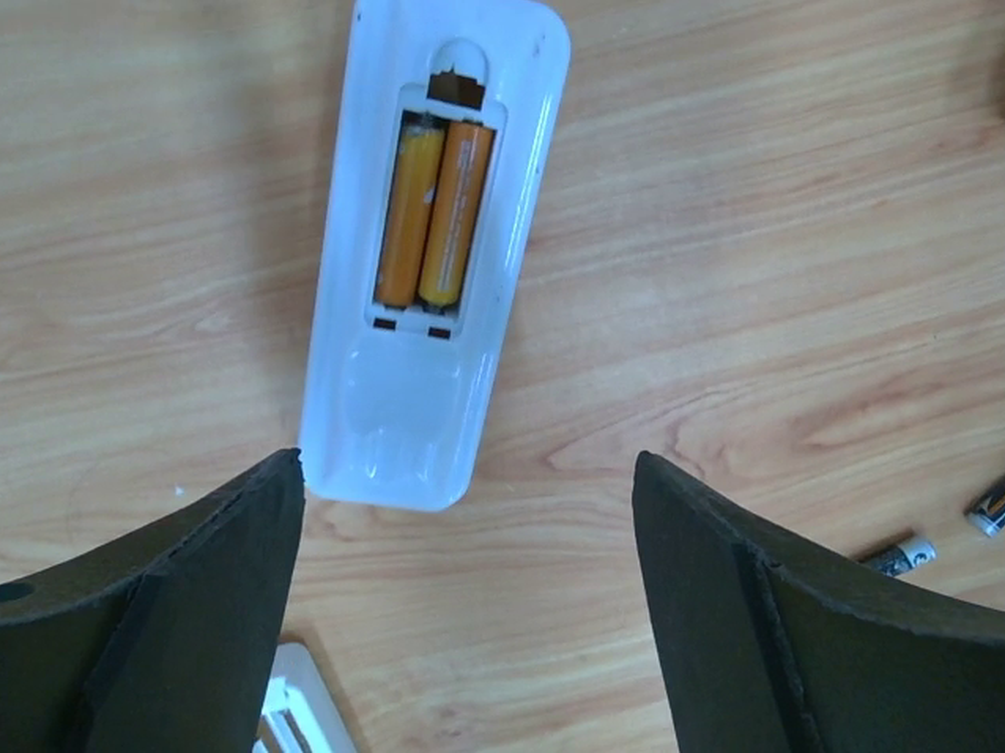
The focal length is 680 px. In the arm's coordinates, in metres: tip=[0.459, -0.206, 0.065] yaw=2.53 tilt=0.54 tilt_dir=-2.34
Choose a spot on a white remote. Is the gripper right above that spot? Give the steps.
White remote: at (424, 391)
Spot straight below the gripper: (456, 407)
Gap right in the image: about -0.008 m
Gap up in the image: about 0.005 m
Image right, in the arm's axes = (cos(yaw), sin(yaw)) = (cos(2.53), sin(2.53)) = (-0.819, 0.574)
Image up, in the arm's axes = (-sin(yaw), cos(yaw)) = (-0.574, -0.819)
Move = gap right * image right + gap up * image up = -0.008 * (-0.819, 0.574) + 0.005 * (-0.574, -0.819) = (0.004, -0.009) m
Goal = tip + move = (0.459, -0.206) + (0.004, -0.009) = (0.463, -0.215) m
Distance to move = sqrt(0.004^2 + (-0.009)^2) = 0.010 m
Lined up (within 0.02 m)? 0.010 < 0.02, so yes
